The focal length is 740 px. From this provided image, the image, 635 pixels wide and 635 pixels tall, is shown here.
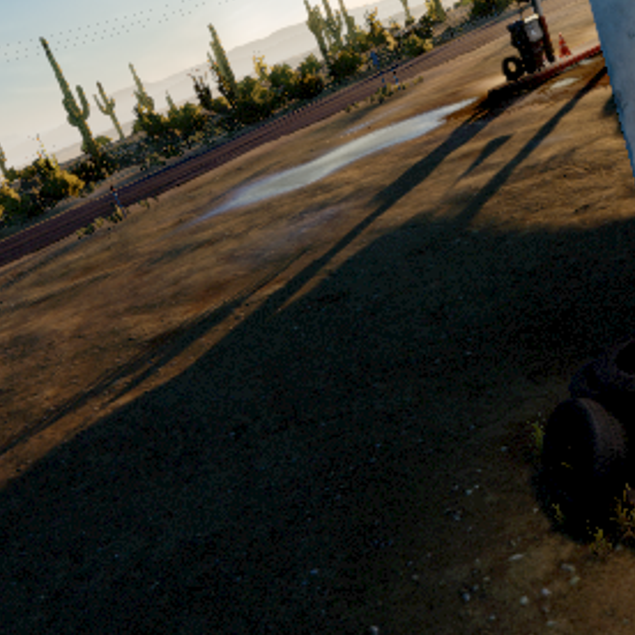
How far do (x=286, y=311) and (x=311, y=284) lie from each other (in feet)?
2.76

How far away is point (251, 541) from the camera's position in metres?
5.61

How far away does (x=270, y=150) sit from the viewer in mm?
26330

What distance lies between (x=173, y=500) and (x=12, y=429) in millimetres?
4394

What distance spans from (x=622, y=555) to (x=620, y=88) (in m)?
2.57

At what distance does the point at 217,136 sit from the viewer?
4081cm

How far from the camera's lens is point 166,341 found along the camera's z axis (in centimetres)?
1100

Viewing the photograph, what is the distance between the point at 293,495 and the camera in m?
5.92

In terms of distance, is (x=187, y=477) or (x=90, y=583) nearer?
(x=90, y=583)

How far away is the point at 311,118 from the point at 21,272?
569 inches

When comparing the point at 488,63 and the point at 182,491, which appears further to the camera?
the point at 488,63

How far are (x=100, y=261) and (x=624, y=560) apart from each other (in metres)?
16.9

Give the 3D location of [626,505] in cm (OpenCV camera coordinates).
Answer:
(175, 104, 415)

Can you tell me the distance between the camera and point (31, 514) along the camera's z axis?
25.2ft

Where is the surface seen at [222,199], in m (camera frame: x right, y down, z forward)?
(-2.66, -3.44, 20.88)

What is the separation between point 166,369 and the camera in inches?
391

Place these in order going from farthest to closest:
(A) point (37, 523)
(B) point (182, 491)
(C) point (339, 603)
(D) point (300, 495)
(A) point (37, 523) > (B) point (182, 491) > (D) point (300, 495) > (C) point (339, 603)

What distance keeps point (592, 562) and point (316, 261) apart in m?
8.21

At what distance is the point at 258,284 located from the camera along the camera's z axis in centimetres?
1192

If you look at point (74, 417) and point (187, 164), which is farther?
point (187, 164)

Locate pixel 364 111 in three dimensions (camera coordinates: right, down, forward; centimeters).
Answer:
(182, -784, 2716)

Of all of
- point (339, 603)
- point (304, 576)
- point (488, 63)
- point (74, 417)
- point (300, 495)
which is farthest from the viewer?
point (488, 63)

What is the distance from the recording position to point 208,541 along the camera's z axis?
5859mm
